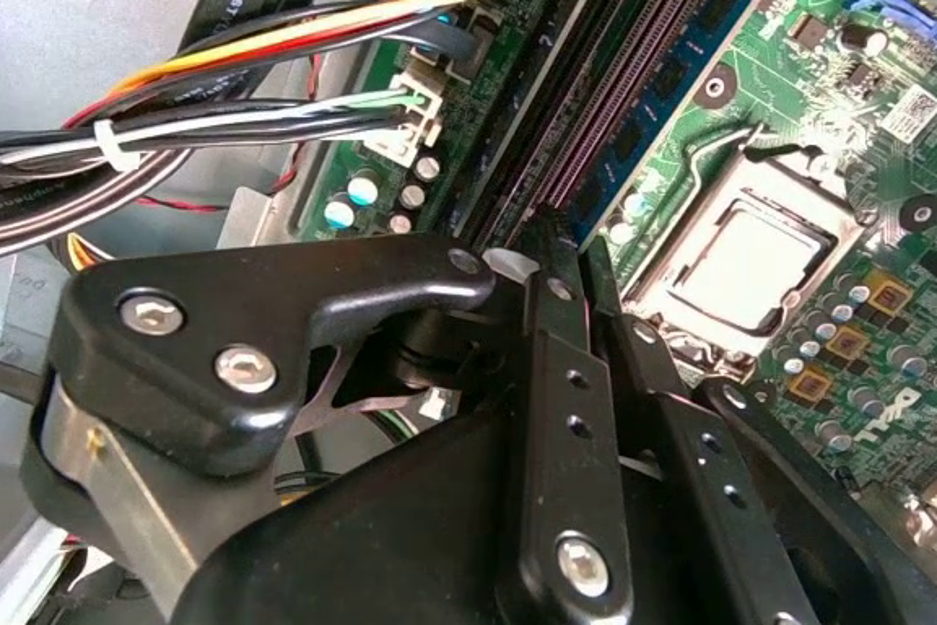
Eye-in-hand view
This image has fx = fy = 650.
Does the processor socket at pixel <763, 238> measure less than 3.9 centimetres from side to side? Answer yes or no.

no

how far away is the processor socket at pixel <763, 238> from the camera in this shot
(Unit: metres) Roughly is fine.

Approximately 0.18 metres.

